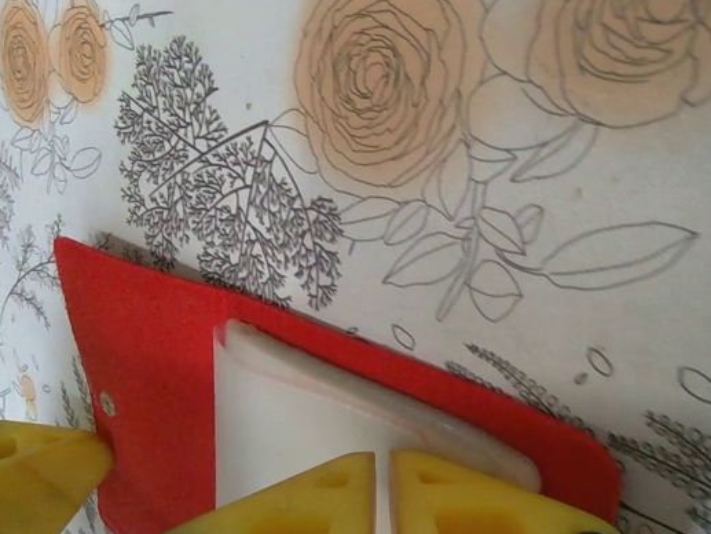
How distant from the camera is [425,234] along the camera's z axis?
9.2 cm

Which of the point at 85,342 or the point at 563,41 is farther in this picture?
the point at 85,342

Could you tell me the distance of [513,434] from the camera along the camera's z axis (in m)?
0.085

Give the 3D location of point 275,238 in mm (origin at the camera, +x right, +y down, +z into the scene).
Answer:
(-17, -6, 116)

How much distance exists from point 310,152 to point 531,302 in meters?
0.051

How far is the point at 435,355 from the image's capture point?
0.311 ft

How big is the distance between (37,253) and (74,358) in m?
0.041

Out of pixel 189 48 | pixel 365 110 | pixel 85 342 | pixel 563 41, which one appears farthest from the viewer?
pixel 85 342

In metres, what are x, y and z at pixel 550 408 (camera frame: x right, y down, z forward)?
(0.031, 0.022, 0.082)

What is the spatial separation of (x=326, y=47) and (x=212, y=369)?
80 millimetres

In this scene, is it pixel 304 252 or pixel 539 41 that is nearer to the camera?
pixel 539 41

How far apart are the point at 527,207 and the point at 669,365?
0.096 feet

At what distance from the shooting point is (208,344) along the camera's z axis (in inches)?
5.23

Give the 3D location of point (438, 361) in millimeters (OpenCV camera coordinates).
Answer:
(15, 17, 94)

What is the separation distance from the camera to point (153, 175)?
0.142 m

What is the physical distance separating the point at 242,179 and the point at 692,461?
0.320 feet

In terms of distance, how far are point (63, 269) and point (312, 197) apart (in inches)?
4.06

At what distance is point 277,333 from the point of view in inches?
4.62

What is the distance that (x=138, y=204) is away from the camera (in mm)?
149

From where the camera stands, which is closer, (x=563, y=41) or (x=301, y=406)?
(x=563, y=41)

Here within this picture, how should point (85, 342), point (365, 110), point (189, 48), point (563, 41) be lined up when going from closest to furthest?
1. point (563, 41)
2. point (365, 110)
3. point (189, 48)
4. point (85, 342)

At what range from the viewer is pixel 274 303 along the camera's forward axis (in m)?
0.120

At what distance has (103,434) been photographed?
0.599 feet
